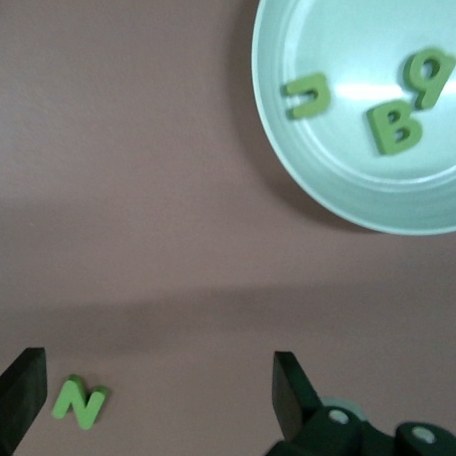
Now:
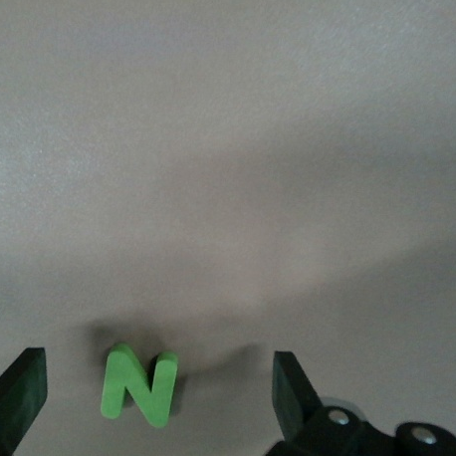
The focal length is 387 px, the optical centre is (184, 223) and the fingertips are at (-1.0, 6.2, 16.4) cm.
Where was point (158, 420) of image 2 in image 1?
[86, 425]
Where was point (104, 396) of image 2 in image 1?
[56, 405]
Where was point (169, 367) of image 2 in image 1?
[100, 396]
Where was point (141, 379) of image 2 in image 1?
[81, 400]
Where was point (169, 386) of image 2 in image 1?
[97, 407]
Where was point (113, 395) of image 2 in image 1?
[61, 405]
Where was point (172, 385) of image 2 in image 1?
[99, 406]
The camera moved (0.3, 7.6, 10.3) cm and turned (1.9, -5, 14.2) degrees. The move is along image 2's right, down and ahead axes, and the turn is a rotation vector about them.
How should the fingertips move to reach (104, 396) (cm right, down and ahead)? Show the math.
Same point in image 1: (56, 405)
Lens distortion: small
With the camera's turn undone = (56, 405) rotated by (-1.9, 5, -14.2) degrees = (140, 439)
Shift in y = 439 − 396 = 43 px
Pixels from centre = 439 − 223 = 216 px
Depth = (focal length × move down − pixels from centre × move ahead) ÷ shift = (387 × 7.6 − 216 × 10.3) ÷ 43 = (2941.2 − 2224.8) ÷ 43 = 716.4 ÷ 43 = 16.7 cm
Right of the camera = (x − centre x) × depth ÷ focal length = (104 − 184) × 16.7 ÷ 387 = -3.5 cm
Down from the camera = (y − centre y) × depth ÷ focal length = (396 − 223) × 16.7 ÷ 387 = 7.5 cm
Offset = (right, down, depth) − fingertips = (-3.5, 7.5, 16.7) − (-1.0, 6.2, 16.4) = (-2.5, 1.3, 0.3) cm
Between the fingers? maybe
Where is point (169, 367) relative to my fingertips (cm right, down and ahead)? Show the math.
Same point in image 1: (100, 396)
Lens distortion: small
With the camera's turn undone = (100, 396) rotated by (-1.9, 5, -14.2) degrees = (180, 421)
Shift in y = 421 − 367 = 54 px
Pixels from centre = 421 − 223 = 198 px
Depth = (focal length × move down − pixels from centre × move ahead) ÷ shift = (387 × 7.6 − 198 × 10.3) ÷ 54 = (2941.2 − 2039.4) ÷ 54 = 901.8 ÷ 54 = 16.7 cm
Right of the camera = (x − centre x) × depth ÷ focal length = (169 − 184) × 16.7 ÷ 387 = -0.6 cm
Down from the camera = (y − centre y) × depth ÷ focal length = (367 − 223) × 16.7 ÷ 387 = 6.2 cm
Offset = (right, down, depth) − fingertips = (-0.6, 6.2, 16.7) − (-1.0, 6.2, 16.4) = (0.4, 0.0, 0.3) cm
Between the fingers? yes
